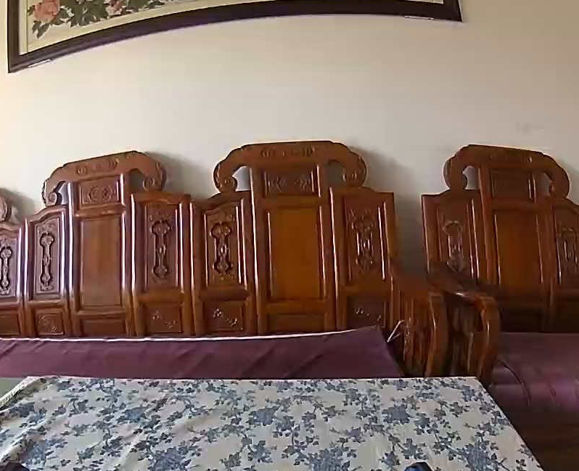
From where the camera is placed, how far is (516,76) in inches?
59.28

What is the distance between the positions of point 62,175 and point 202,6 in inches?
33.60

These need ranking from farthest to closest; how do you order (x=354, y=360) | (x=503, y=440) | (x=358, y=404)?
(x=354, y=360) → (x=358, y=404) → (x=503, y=440)

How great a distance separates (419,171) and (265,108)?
0.58m

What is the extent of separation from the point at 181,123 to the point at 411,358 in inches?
44.30

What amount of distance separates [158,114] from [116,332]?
83.0 cm

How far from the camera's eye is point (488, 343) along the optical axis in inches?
35.51

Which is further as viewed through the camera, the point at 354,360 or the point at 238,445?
the point at 354,360

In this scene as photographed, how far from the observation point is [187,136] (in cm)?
159.7

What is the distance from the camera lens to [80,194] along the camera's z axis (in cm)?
158.6

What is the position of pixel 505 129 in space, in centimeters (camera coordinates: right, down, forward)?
(81.5, -43.7, 152.7)

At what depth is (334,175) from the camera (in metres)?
1.55

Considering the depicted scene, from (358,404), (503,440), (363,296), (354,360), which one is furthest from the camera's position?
(363,296)

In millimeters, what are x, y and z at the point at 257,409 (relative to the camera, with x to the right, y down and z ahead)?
(-51, 298, 728)

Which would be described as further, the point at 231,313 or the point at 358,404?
the point at 231,313

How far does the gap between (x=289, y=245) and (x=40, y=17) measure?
1.44m

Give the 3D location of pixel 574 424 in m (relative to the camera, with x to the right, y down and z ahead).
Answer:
(0.708, 0.388, 0.848)

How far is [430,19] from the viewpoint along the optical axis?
1.51 m

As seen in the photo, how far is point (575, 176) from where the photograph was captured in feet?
4.96

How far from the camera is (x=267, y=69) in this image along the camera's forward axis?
1563 millimetres

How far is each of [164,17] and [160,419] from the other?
1468 mm

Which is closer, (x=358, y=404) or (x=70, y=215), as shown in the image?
(x=358, y=404)

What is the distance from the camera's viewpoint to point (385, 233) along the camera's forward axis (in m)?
1.51
